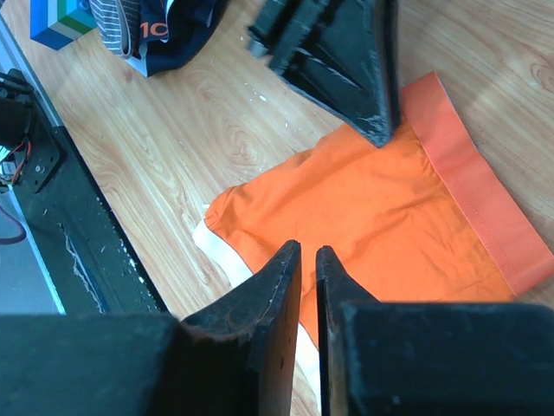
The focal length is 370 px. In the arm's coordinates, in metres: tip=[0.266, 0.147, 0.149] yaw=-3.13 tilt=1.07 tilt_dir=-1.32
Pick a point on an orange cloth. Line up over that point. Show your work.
Orange cloth: at (406, 204)
Where the gripper would land: (388, 254)
Gap right in the image ~ 0.015 m
Gap up in the image ~ 0.036 m
Image right, in the arm's axes = (cos(yaw), sin(yaw)) = (cos(-3.13), sin(-3.13)) = (-1.000, -0.012)
Image up, in the arm's axes = (-sin(yaw), cos(yaw)) = (0.012, -1.000)
Move = gap right * image right + gap up * image up = 0.015 * (-1.000, -0.012) + 0.036 * (0.012, -1.000) = (-0.015, -0.036) m
Target = tip + move = (0.266, 0.147) + (-0.015, -0.036) = (0.251, 0.111) m
Length of the move = sqrt((-0.015)**2 + (-0.036)**2) = 0.039 m
Lined up already (within 0.02 m)? 0.039 >= 0.02, so no
